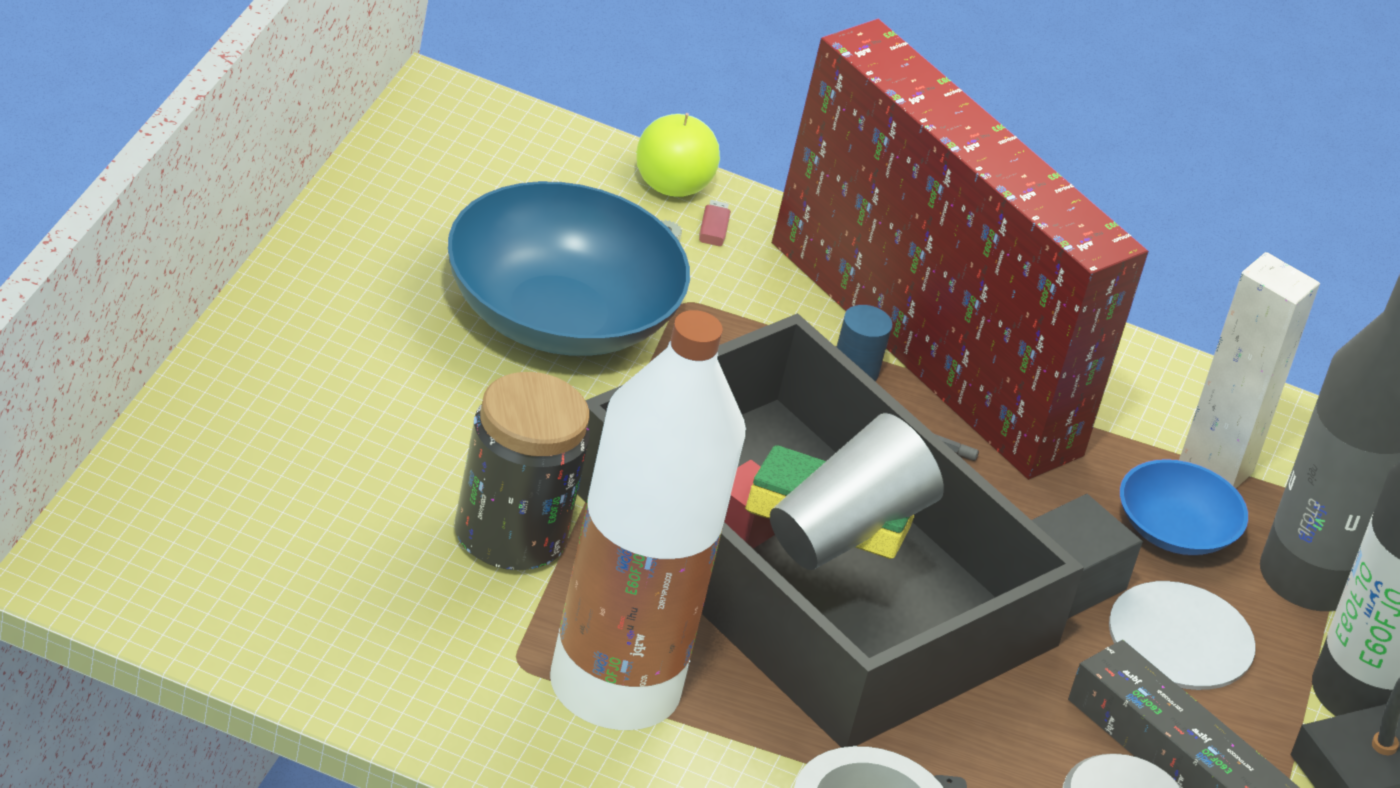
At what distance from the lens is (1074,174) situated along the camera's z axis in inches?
182.96

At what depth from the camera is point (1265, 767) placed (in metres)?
2.85

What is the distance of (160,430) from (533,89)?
1679 millimetres

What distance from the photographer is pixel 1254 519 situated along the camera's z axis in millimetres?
3095

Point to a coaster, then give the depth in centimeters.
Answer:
(1184, 633), 298.2 centimeters

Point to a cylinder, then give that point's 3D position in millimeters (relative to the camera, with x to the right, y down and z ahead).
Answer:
[865,337], at (119, -41, 3098)

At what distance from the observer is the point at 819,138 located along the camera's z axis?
3.15m

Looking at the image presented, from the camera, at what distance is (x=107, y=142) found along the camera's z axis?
4391mm

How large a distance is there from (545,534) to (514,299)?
0.943 feet

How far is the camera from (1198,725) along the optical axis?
112.83 inches

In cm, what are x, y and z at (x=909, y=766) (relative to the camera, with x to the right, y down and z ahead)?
(13.5, 24.0, 277.1)

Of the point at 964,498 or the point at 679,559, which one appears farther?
the point at 964,498

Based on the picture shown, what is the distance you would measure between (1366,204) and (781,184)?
2.174 ft

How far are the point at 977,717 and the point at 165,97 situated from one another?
1.82 metres

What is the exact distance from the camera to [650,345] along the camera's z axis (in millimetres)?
3122

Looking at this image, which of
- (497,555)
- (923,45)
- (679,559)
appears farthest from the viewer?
(923,45)

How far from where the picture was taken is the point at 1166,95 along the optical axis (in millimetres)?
4791

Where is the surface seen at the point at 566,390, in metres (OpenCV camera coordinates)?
(-0.089, -0.002, 2.880)

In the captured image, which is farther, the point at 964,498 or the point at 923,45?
the point at 923,45
